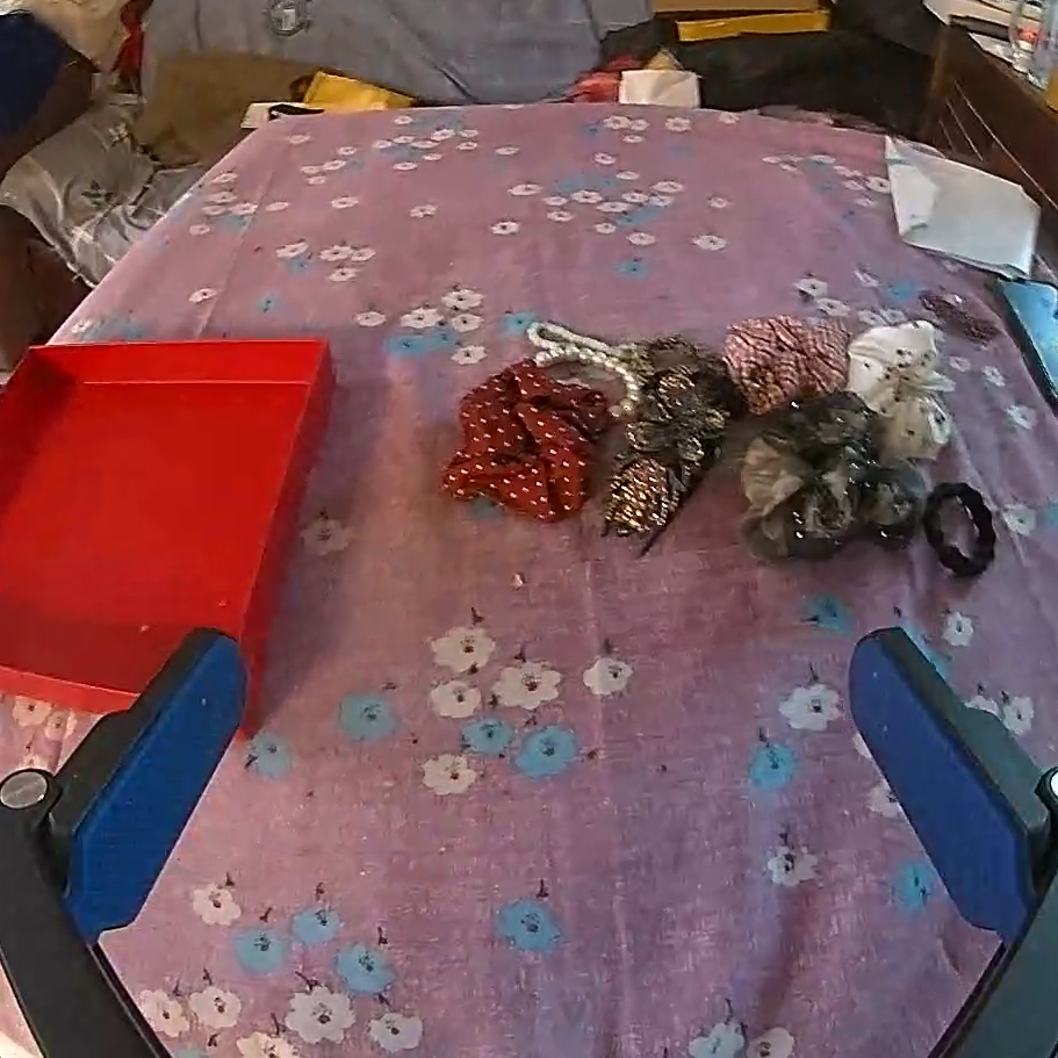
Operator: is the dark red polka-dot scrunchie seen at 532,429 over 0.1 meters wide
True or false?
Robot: False
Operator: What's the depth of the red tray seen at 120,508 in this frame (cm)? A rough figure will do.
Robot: Its depth is about 35 centimeters.
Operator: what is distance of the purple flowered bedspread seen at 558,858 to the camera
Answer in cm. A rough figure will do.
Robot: Approximately 24 centimeters.
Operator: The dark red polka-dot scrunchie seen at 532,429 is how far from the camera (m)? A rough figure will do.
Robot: Its depth is about 0.36 meters.
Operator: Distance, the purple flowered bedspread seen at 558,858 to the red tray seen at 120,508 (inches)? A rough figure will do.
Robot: approx 12 inches
